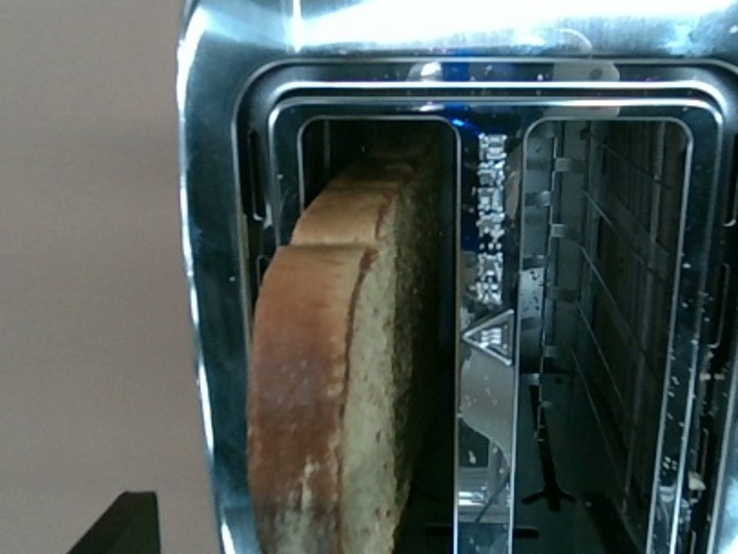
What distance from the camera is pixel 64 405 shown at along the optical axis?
0.42 meters

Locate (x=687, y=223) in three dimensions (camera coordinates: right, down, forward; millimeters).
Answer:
(74, -12, 158)

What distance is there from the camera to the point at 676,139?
0.16 metres

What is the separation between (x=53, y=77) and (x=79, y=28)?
29mm

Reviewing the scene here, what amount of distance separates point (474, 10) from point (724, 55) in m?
0.05

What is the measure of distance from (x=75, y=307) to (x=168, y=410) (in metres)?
0.08

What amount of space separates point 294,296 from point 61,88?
0.910 feet

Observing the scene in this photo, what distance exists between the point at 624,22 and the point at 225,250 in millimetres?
106

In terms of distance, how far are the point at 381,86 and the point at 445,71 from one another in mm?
15

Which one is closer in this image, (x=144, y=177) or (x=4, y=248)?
(x=144, y=177)

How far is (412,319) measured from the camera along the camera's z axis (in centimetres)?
20.2

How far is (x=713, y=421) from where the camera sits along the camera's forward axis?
0.17m

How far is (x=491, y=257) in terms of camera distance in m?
0.17

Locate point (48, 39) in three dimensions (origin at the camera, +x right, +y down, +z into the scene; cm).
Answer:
(-15.7, -11.7, 34.9)

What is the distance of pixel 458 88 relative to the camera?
0.496ft

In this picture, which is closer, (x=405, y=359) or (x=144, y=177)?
(x=405, y=359)

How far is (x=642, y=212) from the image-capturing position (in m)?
0.19

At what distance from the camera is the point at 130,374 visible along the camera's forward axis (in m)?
0.41

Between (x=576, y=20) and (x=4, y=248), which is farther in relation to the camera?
(x=4, y=248)

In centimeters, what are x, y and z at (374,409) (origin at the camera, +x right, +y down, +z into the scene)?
(0.2, 3.0, 16.6)

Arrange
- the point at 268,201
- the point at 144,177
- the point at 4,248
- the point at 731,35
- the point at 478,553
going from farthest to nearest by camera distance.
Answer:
the point at 4,248, the point at 144,177, the point at 478,553, the point at 268,201, the point at 731,35

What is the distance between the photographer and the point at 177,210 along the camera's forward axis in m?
0.37

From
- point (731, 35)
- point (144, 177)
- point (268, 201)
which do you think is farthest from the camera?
point (144, 177)
